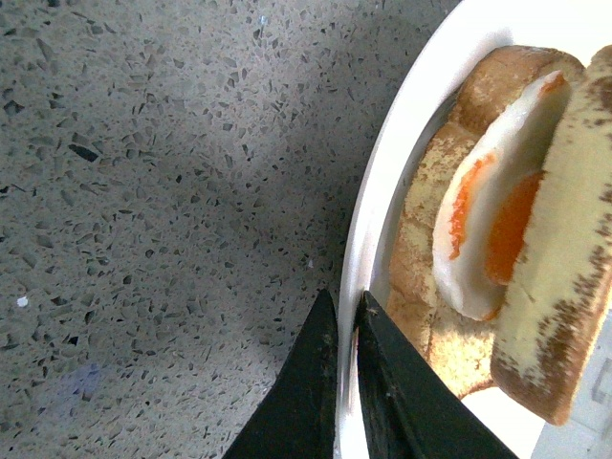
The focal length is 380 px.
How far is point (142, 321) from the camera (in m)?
0.094
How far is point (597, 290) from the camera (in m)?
0.081
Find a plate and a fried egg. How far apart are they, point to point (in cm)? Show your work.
Plate: pixel (572, 26), depth ≈ 13.4 cm
Fried egg: pixel (485, 209), depth ≈ 10.5 cm
Gap across the image ≈ 8.0 cm
Depth gap = 13.4 - 10.5 = 2.9 cm
Total distance = √(gap across the image² + depth gap²) = √(8.0² + 2.9²) = 8.5 cm
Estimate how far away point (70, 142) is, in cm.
7.7
